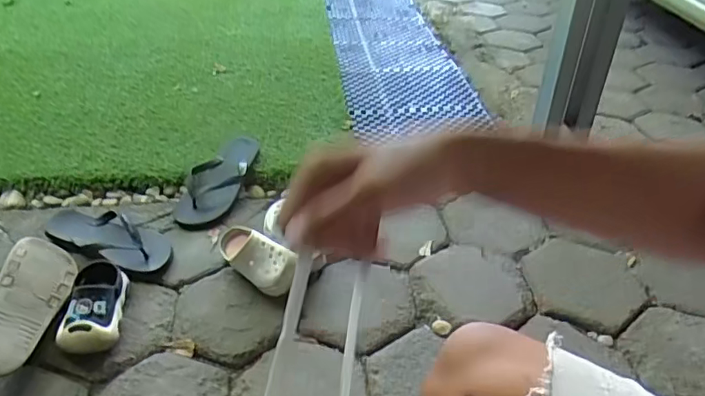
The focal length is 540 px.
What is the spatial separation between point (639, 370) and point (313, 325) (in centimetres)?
50.6

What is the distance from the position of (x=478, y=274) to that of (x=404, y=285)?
0.467ft

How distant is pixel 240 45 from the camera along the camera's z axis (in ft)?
5.670

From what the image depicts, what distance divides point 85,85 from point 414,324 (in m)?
1.133

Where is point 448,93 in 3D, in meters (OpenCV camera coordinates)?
(0.268, -0.293, 1.518)

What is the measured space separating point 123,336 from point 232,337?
0.172m

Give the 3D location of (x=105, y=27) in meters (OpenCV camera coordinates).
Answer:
(-0.822, -0.568, 1.799)

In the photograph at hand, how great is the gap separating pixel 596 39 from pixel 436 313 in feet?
1.952

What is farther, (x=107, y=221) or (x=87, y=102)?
(x=87, y=102)

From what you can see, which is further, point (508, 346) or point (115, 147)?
point (115, 147)

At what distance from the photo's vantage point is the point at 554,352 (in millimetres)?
506

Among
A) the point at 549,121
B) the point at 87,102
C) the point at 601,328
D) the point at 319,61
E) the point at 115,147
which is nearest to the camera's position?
the point at 601,328

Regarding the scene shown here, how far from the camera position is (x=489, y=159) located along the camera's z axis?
35.7 centimetres

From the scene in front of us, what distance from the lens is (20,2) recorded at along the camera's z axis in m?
1.999

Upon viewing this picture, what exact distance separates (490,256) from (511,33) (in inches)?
56.88

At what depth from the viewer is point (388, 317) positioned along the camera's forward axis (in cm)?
88.6

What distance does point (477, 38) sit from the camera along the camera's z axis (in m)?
2.025

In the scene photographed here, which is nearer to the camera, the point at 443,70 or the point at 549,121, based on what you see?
the point at 549,121

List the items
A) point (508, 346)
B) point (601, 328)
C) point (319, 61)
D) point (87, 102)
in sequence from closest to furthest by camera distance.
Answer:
point (508, 346) → point (601, 328) → point (87, 102) → point (319, 61)

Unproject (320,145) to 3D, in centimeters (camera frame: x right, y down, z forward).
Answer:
(-7.3, -12.1, 123.9)

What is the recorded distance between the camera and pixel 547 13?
225.6 cm

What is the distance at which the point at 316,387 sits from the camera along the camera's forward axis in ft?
2.587

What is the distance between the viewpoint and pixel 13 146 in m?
1.237
